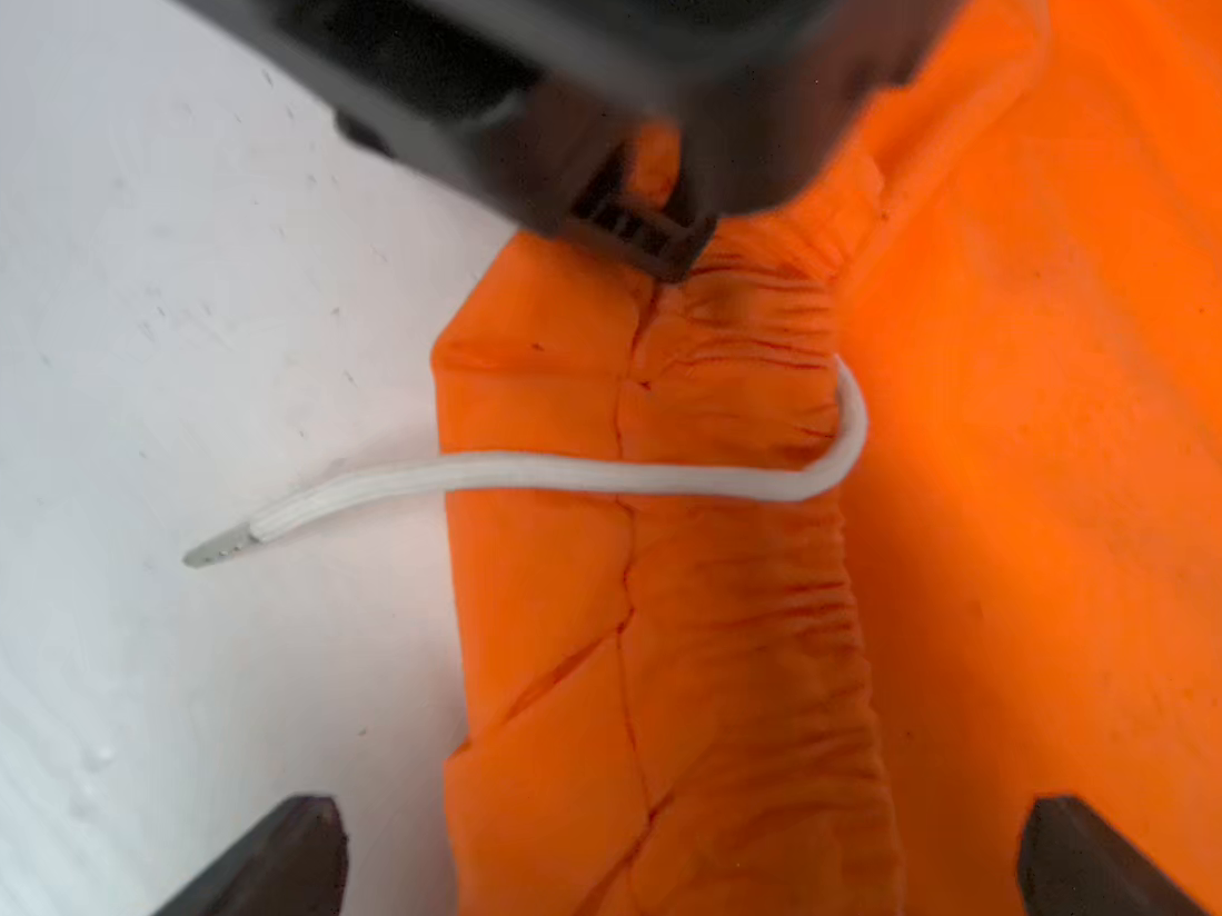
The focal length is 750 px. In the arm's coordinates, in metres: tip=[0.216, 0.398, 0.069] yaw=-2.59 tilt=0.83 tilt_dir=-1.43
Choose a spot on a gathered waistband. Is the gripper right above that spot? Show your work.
Gathered waistband: at (741, 555)
Where the gripper would land: (593, 785)
Gap right in the picture ≈ 0.027 m
Gap up in the picture ≈ 0.038 m
Picture right, in the arm's axes = (cos(yaw), sin(yaw)) = (cos(-2.59), sin(-2.59)) = (-0.852, -0.524)
Picture up, in the arm's axes = (-sin(yaw), cos(yaw)) = (0.524, -0.852)
Move = gap right × picture right + gap up × picture up = 0.027 × (-0.852, -0.524) + 0.038 × (0.524, -0.852) = (-0.003, -0.047) m
Goal = tip + move = (0.216, 0.398) + (-0.003, -0.047) = (0.213, 0.351) m
Length of the move = √((-0.003)² + (-0.047)²) = 0.047 m
Lined up (within 0.02 m)? 0.047 ≥ 0.02, so no
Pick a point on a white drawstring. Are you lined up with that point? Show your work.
White drawstring: at (535, 477)
Where the gripper would land: (593, 785)
Gap right in the picture ≈ -0.012 m
Gap up in the picture ≈ 0.050 m
Picture right, in the arm's axes = (cos(yaw), sin(yaw)) = (cos(-2.59), sin(-2.59)) = (-0.852, -0.524)
Picture up, in the arm's axes = (-sin(yaw), cos(yaw)) = (0.524, -0.852)
Move = gap right × picture right + gap up × picture up = -0.012 × (-0.852, -0.524) + 0.050 × (0.524, -0.852) = (0.036, -0.036) m
Goal = tip + move = (0.216, 0.398) + (0.036, -0.036) = (0.252, 0.362) m
Length of the move = √(0.036² + (-0.036)²) = 0.051 m
Lined up (within 0.02 m)? 0.051 ≥ 0.02, so no
